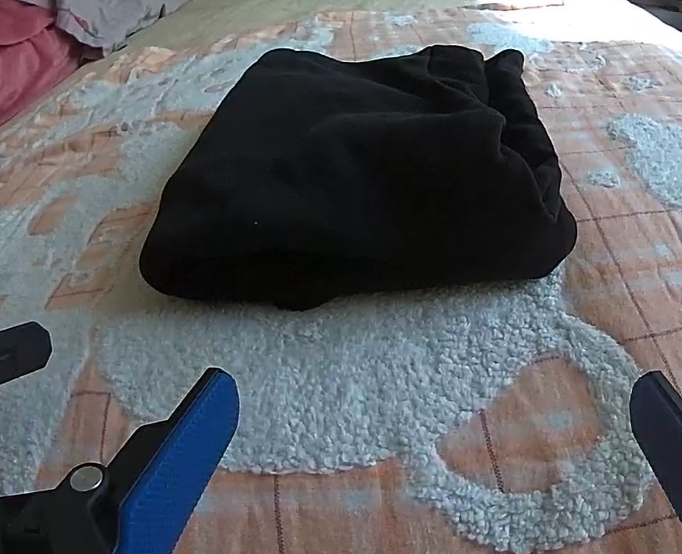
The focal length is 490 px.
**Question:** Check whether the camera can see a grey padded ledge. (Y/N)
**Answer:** N

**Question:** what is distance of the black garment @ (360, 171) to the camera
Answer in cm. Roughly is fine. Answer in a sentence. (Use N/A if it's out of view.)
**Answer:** Its depth is about 22cm.

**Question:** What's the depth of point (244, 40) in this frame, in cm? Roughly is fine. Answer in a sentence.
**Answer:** The depth is 61cm.

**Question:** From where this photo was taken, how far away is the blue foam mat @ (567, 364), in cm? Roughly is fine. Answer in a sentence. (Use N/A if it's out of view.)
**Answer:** N/A

